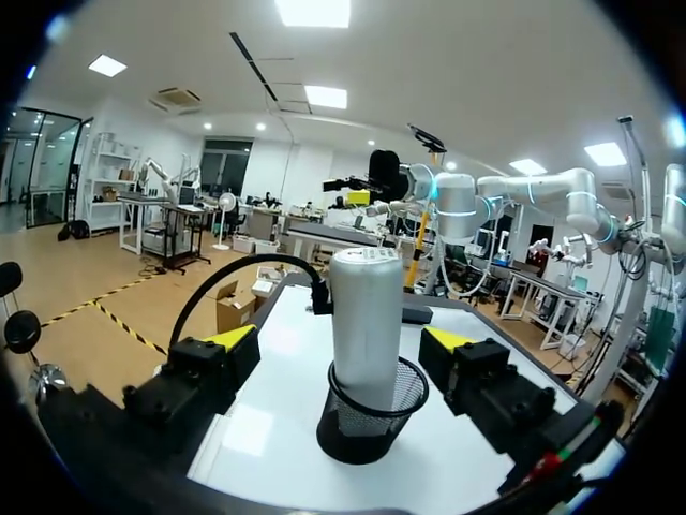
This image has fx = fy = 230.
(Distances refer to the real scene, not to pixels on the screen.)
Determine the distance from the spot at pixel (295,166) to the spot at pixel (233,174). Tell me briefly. ~1.64 metres
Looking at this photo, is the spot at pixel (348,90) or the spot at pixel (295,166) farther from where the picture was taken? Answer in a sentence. The more distant is the spot at pixel (295,166).
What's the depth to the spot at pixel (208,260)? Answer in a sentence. The camera is 2.82 metres from the spot at pixel (208,260).
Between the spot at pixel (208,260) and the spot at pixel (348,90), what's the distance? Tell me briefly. roughly 3.04 metres
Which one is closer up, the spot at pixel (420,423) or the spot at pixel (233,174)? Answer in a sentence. The spot at pixel (420,423) is nearer.
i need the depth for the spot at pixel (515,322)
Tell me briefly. 2.66 metres from the camera.
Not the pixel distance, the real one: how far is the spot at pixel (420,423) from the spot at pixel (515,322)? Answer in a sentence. They're about 3.69 metres apart.
